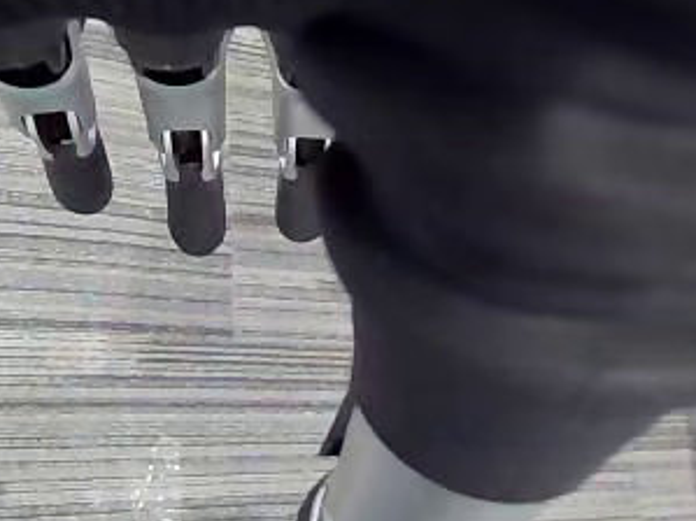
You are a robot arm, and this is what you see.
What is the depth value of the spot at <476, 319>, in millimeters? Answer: 75 millimeters.
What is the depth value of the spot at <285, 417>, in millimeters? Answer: 672 millimeters.
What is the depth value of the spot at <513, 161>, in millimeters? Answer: 63 millimeters.
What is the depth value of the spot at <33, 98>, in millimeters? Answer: 132 millimeters.
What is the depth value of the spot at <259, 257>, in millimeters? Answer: 696 millimeters.
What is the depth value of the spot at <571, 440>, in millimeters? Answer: 86 millimeters.
